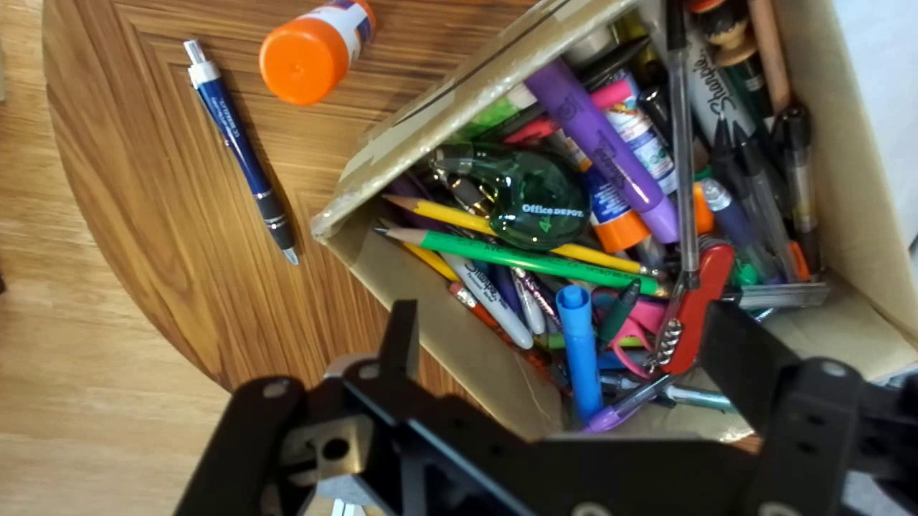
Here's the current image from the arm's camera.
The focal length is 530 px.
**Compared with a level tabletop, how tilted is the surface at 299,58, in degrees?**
2

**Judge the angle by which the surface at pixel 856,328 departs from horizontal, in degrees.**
83

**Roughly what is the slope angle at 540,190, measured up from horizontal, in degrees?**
42

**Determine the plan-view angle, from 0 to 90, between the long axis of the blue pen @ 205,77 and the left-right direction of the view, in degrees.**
76

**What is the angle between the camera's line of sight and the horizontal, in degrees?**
58

